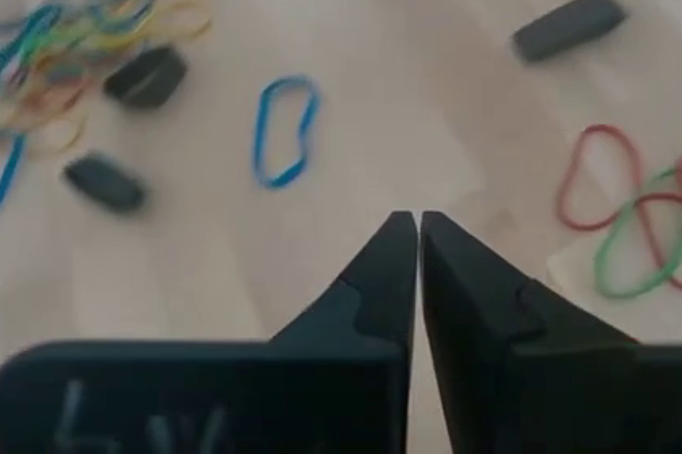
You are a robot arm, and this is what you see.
Prompt: Planning a pinch grasp on the small dark block near (582,20): how wide is it? Round it. Use a full sentence.
Response: Side to side, the width of the small dark block near (582,20) is about 2 cm.

Prompt: Tell me the distance from the viewpoint to the small dark block near (582,20). Round it. Use a full sentence.
Response: Measured from the camera, the small dark block near (582,20) is 29 cm away.

Prompt: How long is the small dark block near (582,20) please? Round it. Use a full sentence.
Response: Based on the photo, the length of the small dark block near (582,20) is estimated at 6 cm.

